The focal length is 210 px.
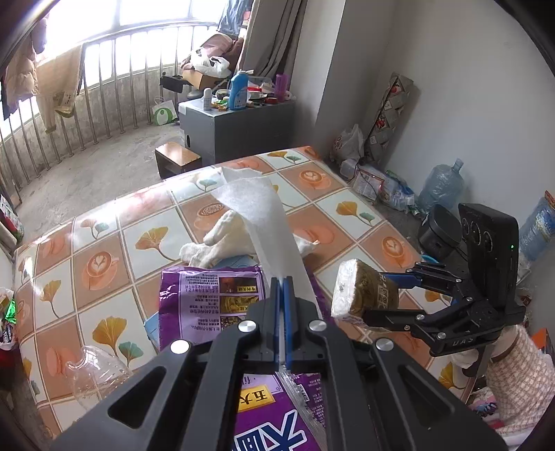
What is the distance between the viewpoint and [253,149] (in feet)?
3.53

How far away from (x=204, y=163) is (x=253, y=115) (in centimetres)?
34.2

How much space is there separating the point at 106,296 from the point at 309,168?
41.7cm

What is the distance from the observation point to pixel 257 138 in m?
1.04

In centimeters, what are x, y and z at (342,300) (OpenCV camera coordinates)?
(5.2, 5.5, 16.2)

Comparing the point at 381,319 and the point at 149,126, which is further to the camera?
the point at 149,126

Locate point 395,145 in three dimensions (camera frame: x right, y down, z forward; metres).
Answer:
(0.902, -0.677, 1.358)

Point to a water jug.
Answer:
[441,187]

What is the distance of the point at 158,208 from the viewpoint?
0.29 metres

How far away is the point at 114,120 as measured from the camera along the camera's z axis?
1.36 m

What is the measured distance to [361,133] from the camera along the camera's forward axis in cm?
130.1

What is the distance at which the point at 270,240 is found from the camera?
0.13m

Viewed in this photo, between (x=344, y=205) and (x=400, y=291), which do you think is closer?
(x=400, y=291)

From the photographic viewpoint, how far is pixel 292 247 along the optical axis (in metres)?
0.13

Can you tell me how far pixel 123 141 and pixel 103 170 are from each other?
491 mm

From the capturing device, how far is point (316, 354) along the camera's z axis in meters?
0.07

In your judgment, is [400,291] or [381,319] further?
[400,291]

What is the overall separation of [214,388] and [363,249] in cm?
29.1
